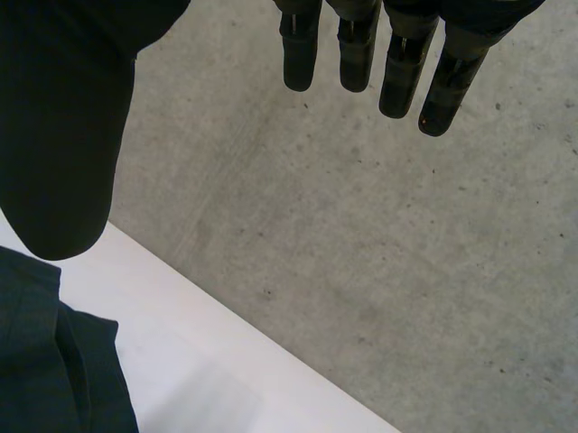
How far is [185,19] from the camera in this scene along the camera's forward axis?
0.711 meters

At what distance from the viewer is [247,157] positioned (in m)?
0.706

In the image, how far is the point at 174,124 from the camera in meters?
0.732

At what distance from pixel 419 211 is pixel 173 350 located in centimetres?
47.6

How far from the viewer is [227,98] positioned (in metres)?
0.706

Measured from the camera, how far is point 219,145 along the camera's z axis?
716mm

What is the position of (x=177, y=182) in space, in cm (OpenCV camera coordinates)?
(-22.5, -6.4, 74.0)

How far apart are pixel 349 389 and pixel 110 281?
492 mm

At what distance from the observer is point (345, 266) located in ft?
2.242

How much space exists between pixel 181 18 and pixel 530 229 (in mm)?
768

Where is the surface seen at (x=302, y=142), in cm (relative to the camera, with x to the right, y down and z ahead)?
(3.3, -13.5, 68.2)

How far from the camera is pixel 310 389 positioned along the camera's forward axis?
64.1 cm

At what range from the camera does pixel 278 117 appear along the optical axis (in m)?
0.688

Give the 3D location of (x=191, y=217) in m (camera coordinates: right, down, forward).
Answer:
(-0.197, 0.009, 0.739)

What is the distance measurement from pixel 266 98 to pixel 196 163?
0.635ft

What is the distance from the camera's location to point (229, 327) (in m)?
0.673

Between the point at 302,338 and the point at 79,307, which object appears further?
the point at 302,338

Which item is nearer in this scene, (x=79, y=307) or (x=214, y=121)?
(x=79, y=307)

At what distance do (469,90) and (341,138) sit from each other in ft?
0.761

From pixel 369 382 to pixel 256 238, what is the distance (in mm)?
358
